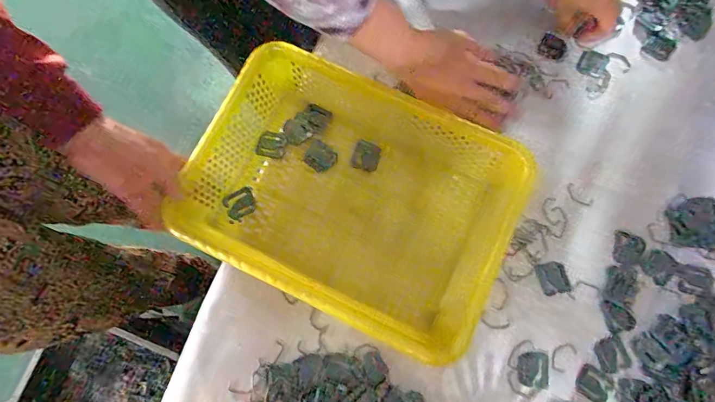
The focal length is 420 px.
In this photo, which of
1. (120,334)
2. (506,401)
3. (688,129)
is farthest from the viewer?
(120,334)

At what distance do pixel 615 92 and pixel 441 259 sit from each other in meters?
0.331

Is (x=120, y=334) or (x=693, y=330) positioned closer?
(x=693, y=330)

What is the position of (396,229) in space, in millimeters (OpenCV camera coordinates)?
(50, 36, 528)

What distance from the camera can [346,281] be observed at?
51.8 centimetres

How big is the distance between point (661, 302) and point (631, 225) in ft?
0.317

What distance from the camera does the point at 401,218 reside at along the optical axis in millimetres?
530

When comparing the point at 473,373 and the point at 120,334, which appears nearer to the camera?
the point at 473,373

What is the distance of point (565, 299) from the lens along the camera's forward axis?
0.504m

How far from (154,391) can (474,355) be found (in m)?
0.651

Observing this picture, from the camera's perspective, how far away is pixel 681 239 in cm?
51.9

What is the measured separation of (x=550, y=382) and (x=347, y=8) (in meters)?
0.466

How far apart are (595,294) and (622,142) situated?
0.667 ft

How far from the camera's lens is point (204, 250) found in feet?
1.446

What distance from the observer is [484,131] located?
1.520ft

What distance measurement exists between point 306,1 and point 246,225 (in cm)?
28.0

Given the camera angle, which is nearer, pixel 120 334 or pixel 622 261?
pixel 622 261

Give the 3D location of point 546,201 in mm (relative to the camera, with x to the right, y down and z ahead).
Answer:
(241, 0, 527)

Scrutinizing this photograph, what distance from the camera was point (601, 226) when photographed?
52.4cm

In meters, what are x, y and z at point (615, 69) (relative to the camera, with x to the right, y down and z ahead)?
(0.351, -0.178, 0.564)

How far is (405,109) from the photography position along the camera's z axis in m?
0.491

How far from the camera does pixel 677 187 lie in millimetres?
529

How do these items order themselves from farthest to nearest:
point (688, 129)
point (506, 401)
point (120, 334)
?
point (120, 334)
point (688, 129)
point (506, 401)
